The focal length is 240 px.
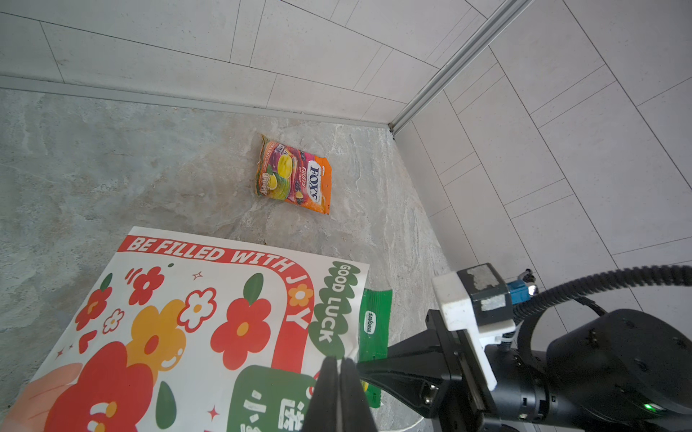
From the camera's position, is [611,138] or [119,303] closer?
[119,303]

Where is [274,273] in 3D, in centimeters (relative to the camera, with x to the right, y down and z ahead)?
(-5.0, 3.4, 20.1)

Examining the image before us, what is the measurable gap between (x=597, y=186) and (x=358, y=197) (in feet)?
1.645

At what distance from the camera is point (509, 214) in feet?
2.078

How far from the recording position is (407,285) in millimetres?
589

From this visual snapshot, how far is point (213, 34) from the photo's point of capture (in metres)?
0.398

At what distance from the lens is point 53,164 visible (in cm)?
32.4

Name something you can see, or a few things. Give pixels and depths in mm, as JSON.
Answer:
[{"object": "metal corner post", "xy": [449, 67], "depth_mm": 666}, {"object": "orange packet", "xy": [296, 175], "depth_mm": 494}]

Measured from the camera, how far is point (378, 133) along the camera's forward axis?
756 millimetres

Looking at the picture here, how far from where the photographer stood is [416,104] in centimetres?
75.9

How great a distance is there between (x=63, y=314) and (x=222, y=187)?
252mm

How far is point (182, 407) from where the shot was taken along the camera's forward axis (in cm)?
15.4

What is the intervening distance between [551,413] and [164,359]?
12.17 inches

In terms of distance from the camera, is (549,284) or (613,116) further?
(549,284)

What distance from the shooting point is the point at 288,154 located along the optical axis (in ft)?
1.628

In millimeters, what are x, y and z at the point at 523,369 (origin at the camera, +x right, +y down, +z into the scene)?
(165, 113, 210)

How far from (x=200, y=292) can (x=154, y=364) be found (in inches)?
1.98

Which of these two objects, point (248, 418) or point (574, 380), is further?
point (574, 380)
